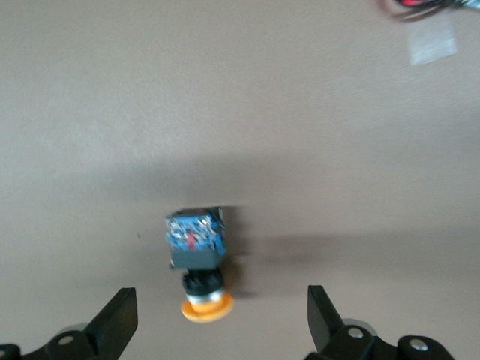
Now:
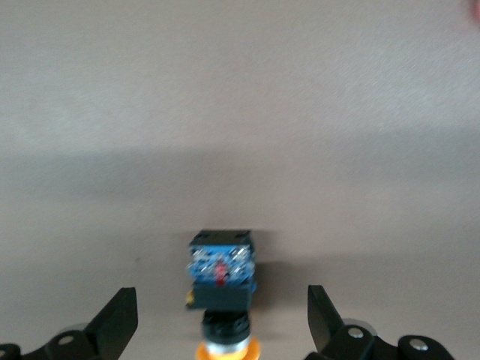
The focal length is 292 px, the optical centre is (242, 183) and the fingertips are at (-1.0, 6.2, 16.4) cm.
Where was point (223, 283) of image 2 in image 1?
[194, 247]
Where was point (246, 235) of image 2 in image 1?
[213, 210]
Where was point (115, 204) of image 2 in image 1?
[118, 196]
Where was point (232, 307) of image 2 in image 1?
[203, 266]
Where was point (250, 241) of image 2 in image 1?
[216, 213]
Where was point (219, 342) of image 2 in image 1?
[195, 294]
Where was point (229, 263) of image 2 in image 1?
[197, 231]
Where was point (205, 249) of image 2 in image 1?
[176, 221]
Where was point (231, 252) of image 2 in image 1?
[196, 222]
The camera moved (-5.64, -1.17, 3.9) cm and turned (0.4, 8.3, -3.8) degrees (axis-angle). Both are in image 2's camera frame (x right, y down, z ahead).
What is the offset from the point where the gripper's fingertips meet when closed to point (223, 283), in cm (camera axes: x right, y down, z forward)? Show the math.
Match in image 1: (194, 247)
Lens distortion: small
With the camera's turn undone = (194, 247) rotated by (-0.4, -8.3, 3.8) degrees = (145, 247)
Disparity in x = 145 − 223 = -78 px
Pixels from centre = 145 − 242 = -97 px
Depth = (focal length × move right − pixels from centre × move ahead) / disparity = (292 × (-5.64) − (-97) × 3.9) / (-78) = (-1646.88 − (-378.3)) / (-78) = -1268.58 / (-78) = 16.3 cm
Right of the camera = (x − centre x) × depth / focal length = (223 − 242) × 16.3 / 292 = -1.1 cm
Down from the camera = (y − centre y) × depth / focal length = (283 − 183) × 16.3 / 292 = 5.6 cm
From the fingertips = (right, down, depth) − fingertips = (-1.1, 5.6, 16.3) − (-1.0, 6.2, 16.4) = (-0.1, -0.6, -0.1) cm
If I closed now, would that point be between the fingertips? yes
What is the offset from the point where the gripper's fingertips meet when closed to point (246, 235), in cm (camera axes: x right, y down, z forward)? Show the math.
Match in image 1: (213, 210)
Lens distortion: small
With the camera's turn undone = (213, 210) rotated by (-0.4, -8.3, 3.8) degrees = (167, 209)
Disparity in x = 167 − 246 = -79 px
Pixels from centre = 167 − 242 = -75 px
Depth = (focal length × move right − pixels from centre × move ahead) / disparity = (292 × (-5.64) − (-75) × 3.9) / (-79) = (-1646.88 − (-292.5)) / (-79) = -1354.38 / (-79) = 17.1 cm
Right of the camera = (x − centre x) × depth / focal length = (246 − 242) × 17.1 / 292 = 0.2 cm
Down from the camera = (y − centre y) × depth / focal length = (235 − 183) × 17.1 / 292 = 3.0 cm
From the fingertips = (right, down, depth) − fingertips = (0.2, 3.0, 17.1) − (-1.0, 6.2, 16.4) = (1.2, -3.2, 0.7) cm
If I closed now, would that point be between the fingertips? no
